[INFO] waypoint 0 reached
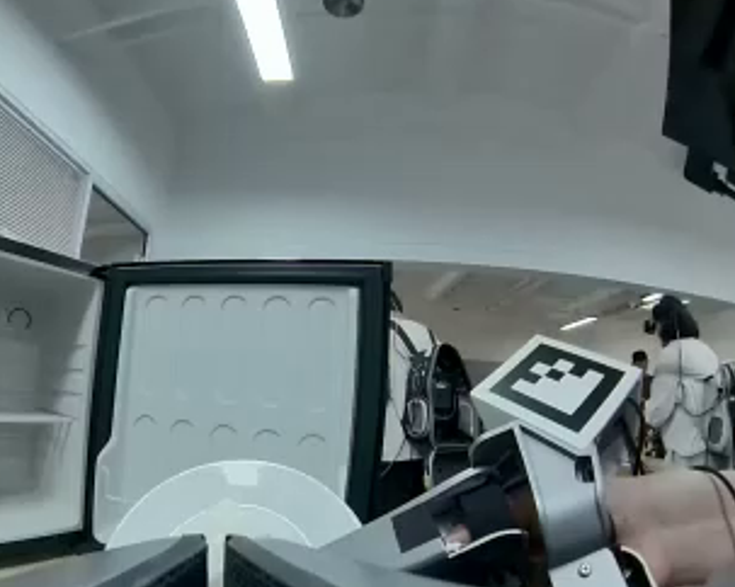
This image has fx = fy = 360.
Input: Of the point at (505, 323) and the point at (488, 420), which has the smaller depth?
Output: The point at (488, 420).
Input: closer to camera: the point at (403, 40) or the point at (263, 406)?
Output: The point at (263, 406).
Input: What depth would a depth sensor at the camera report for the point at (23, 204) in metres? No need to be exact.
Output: 1.3 m.
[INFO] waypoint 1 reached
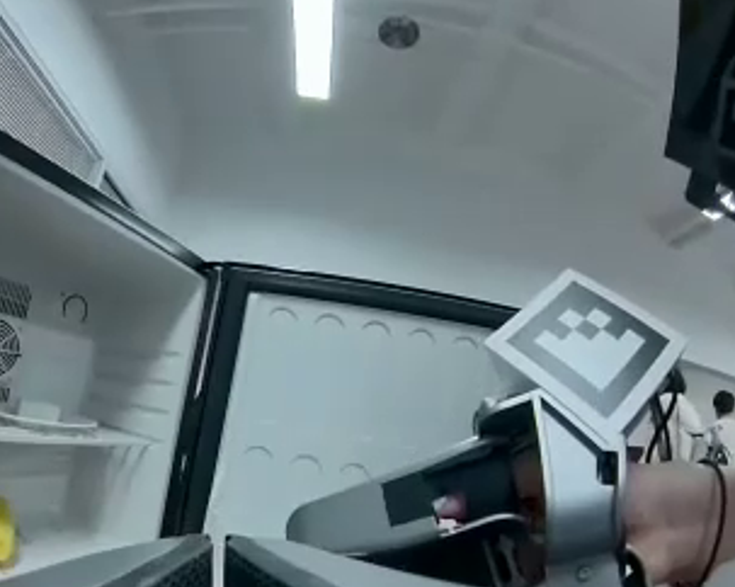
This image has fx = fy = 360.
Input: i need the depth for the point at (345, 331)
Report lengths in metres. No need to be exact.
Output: 0.5 m.
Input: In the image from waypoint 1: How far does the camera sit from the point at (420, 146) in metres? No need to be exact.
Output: 3.3 m.
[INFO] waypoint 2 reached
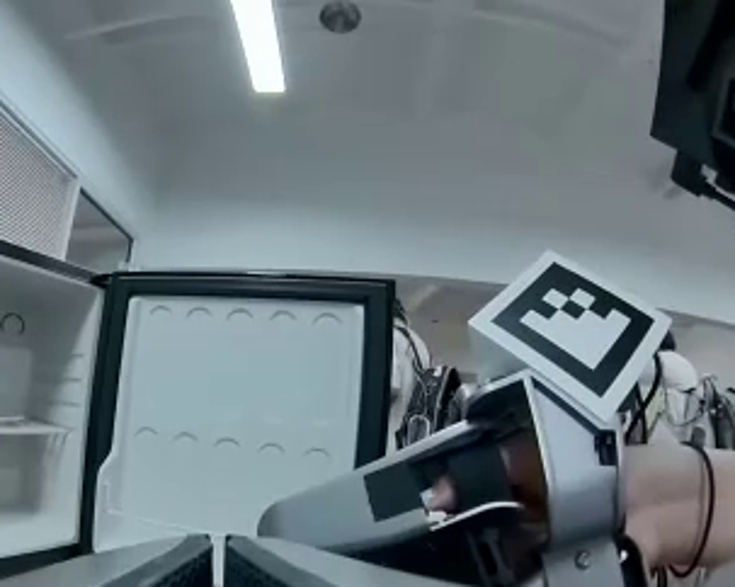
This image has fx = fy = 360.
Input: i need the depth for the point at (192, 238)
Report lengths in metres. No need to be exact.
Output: 2.8 m.
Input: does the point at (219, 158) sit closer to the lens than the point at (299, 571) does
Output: No.
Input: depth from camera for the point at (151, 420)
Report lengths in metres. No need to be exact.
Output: 0.4 m.
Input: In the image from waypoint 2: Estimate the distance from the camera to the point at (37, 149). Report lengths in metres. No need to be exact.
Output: 1.4 m.
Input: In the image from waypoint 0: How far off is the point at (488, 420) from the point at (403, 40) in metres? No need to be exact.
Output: 2.9 m.
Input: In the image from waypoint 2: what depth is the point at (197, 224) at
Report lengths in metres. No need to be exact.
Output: 2.8 m.
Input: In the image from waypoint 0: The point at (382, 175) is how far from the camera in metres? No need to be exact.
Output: 3.0 m.
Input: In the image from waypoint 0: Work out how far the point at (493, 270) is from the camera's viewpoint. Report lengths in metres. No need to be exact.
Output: 2.9 m.
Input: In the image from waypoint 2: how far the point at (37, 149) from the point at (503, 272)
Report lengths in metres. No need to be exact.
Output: 3.3 m.
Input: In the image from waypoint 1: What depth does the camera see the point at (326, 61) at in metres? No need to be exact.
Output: 1.9 m.
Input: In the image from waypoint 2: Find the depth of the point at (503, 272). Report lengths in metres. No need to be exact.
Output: 3.0 m.
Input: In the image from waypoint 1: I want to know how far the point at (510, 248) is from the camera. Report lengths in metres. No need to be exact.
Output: 3.1 m.
